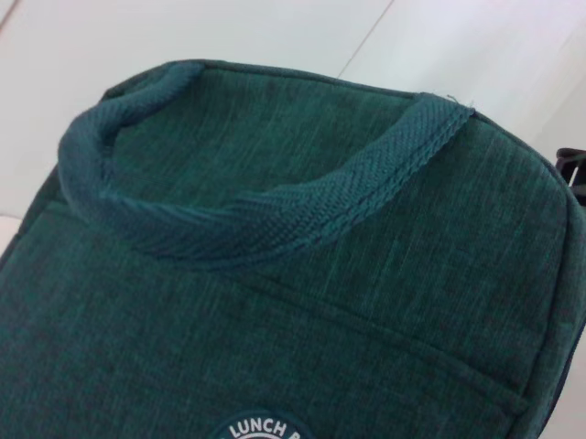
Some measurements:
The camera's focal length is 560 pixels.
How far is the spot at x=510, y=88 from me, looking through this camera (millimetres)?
1164 mm
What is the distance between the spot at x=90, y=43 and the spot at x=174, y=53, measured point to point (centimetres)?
8.1 cm
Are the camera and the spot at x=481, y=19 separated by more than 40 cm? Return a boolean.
True
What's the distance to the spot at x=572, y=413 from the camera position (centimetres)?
154.2 cm
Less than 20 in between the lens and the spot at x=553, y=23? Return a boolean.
False
